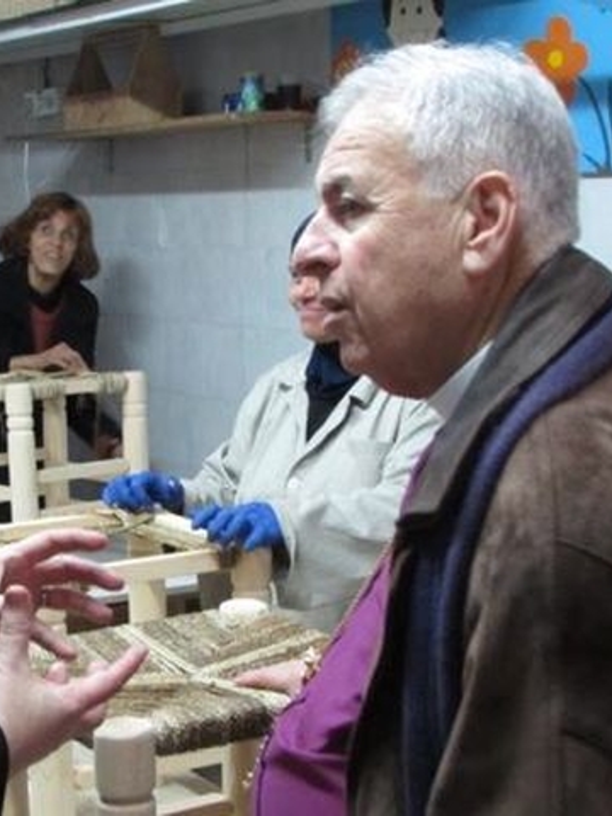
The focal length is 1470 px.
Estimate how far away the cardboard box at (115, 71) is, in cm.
418.8
